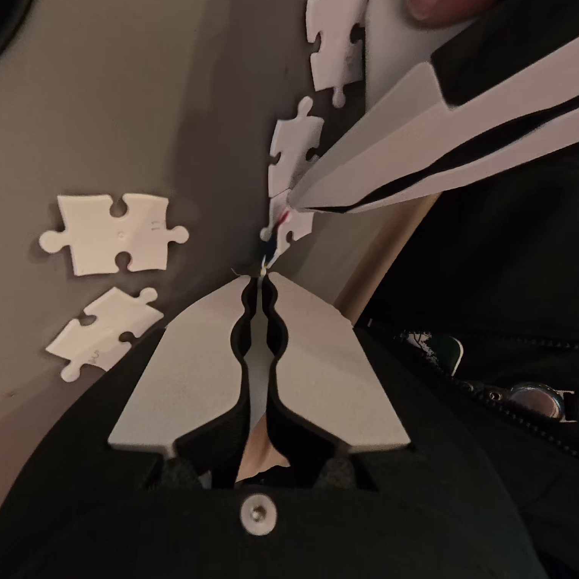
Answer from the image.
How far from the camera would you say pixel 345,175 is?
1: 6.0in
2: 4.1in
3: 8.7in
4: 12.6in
2
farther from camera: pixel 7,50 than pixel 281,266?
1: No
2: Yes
1
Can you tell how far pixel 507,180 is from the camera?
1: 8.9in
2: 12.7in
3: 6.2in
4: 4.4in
1
